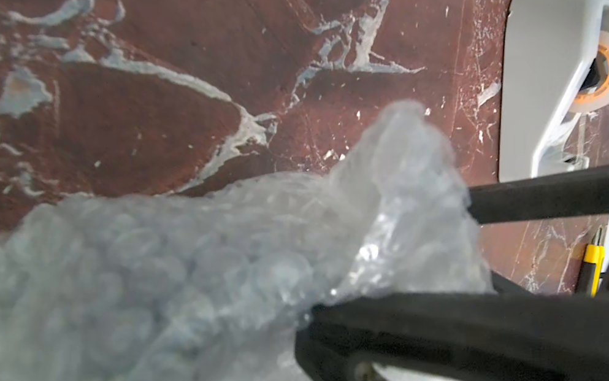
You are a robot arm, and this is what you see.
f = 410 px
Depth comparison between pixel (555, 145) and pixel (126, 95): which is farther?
Pixel (555, 145)

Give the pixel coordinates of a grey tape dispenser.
(549, 83)

